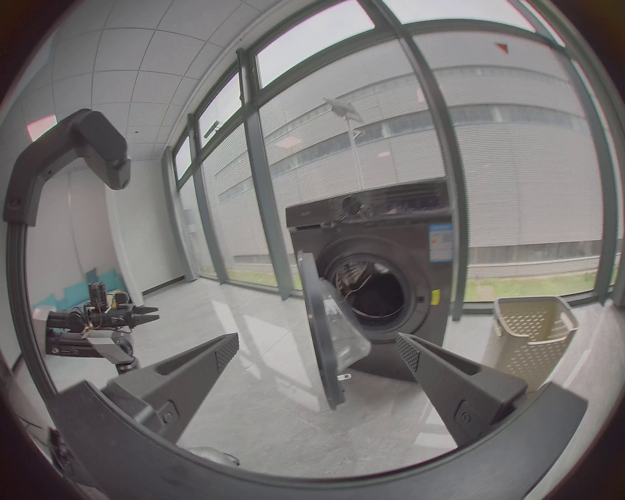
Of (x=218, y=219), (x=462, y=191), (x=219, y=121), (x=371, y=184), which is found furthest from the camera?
(x=218, y=219)

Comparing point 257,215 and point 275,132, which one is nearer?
point 275,132

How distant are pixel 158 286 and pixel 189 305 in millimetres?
1876

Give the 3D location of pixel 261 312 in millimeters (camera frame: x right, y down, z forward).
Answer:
(-479, 588, 1483)

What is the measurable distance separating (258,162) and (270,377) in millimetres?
1645

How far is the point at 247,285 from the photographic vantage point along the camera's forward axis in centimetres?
218.3

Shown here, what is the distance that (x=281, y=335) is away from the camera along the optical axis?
44.28 inches

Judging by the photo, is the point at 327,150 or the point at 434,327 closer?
the point at 434,327

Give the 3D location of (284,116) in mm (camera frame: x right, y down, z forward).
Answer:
(-251, -1181, 1244)

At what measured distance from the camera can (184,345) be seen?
3.531 feet

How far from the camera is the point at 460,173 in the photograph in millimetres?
651

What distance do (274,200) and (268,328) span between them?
1.139m

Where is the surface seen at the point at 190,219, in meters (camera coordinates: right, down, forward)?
(-2.331, -0.570, 2.771)

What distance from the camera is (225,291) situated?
2.182 meters

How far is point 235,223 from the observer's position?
2.017 metres

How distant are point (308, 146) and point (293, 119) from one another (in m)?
0.314

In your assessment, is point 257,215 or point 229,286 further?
point 229,286

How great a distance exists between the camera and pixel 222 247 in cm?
237.5

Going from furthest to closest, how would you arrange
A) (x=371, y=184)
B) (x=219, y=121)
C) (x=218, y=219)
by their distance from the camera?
(x=218, y=219) → (x=219, y=121) → (x=371, y=184)

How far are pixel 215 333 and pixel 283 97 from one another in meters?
2.161

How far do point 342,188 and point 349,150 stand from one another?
27.6 cm

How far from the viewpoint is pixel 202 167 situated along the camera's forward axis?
2.180 meters

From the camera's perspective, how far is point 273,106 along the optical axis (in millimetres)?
1270
